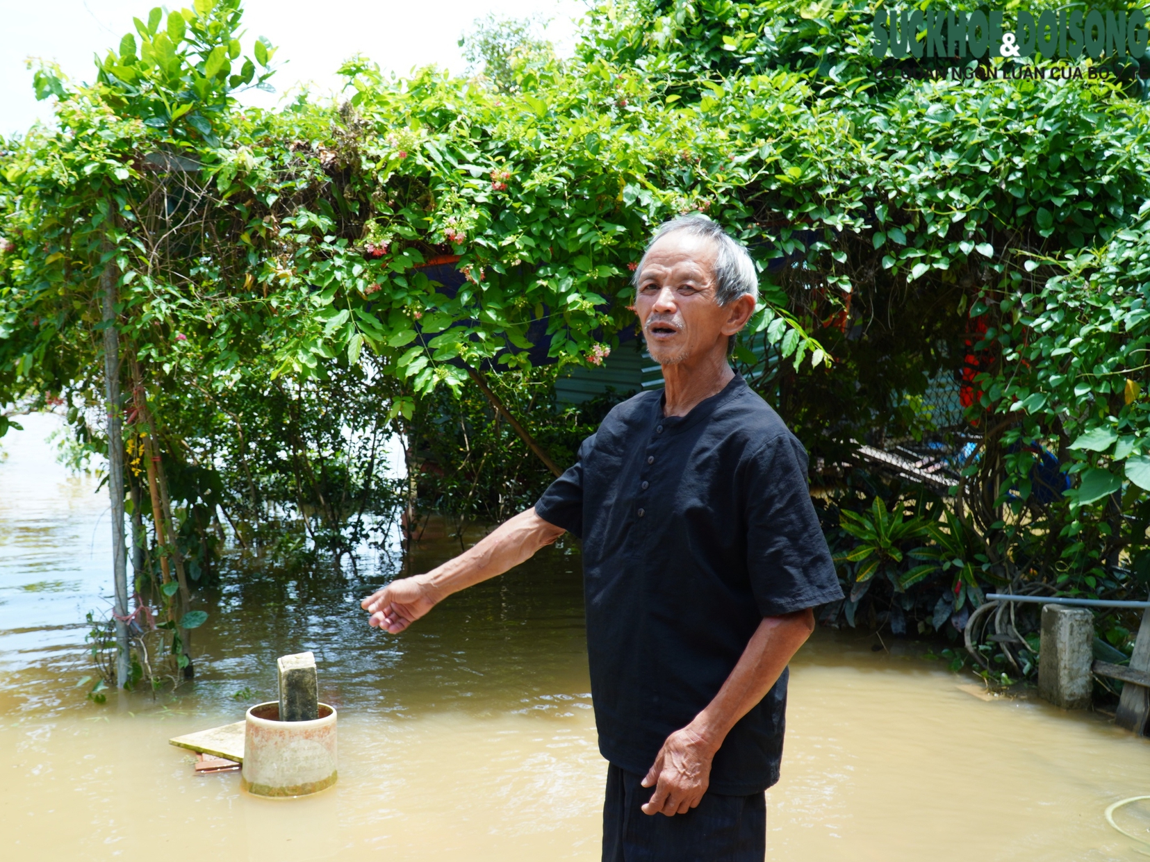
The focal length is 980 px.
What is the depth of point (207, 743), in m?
5.094
